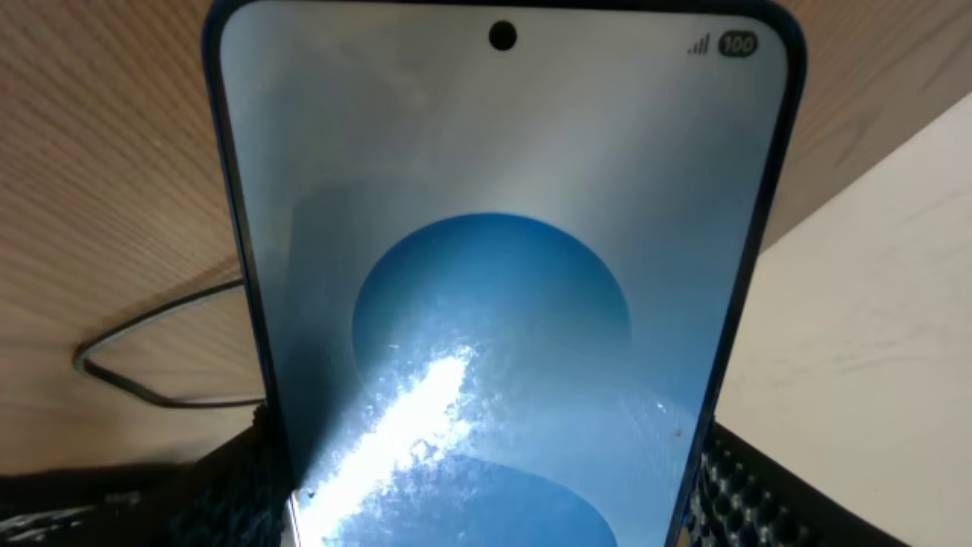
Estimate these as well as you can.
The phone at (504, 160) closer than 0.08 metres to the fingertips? yep
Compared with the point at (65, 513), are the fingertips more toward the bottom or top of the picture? top
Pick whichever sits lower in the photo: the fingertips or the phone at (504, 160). the fingertips
